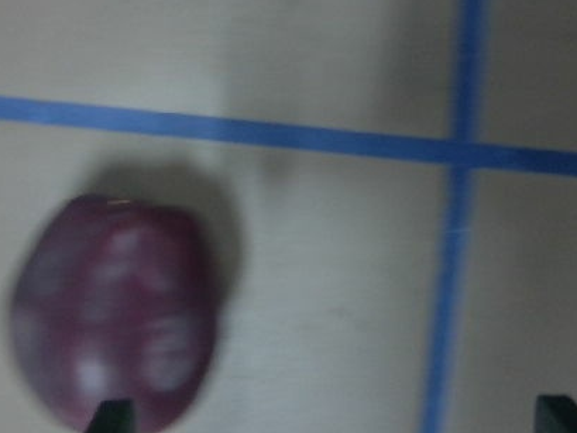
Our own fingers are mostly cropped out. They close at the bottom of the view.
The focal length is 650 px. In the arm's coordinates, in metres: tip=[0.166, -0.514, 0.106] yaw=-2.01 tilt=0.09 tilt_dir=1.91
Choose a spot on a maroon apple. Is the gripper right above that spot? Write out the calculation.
Maroon apple: pixel (114, 295)
Going straight down, the gripper lands at: (329, 266)
Gap right in the image ≈ -0.077 m
Gap up in the image ≈ 0.004 m
Image right, in the arm's axes = (cos(yaw), sin(yaw)) = (cos(-2.01), sin(-2.01)) = (-0.425, -0.905)
Image up, in the arm's axes = (-sin(yaw), cos(yaw)) = (0.905, -0.425)
Move = gap right × image right + gap up × image up = -0.077 × (-0.425, -0.905) + 0.004 × (0.905, -0.425) = (0.036, 0.068) m
Target = tip + move = (0.166, -0.514) + (0.036, 0.068) = (0.202, -0.446) m
Distance to move = √(0.036² + 0.068²) = 0.077 m
Lined up (within 0.02 m)? 0.077 ≥ 0.02, so no
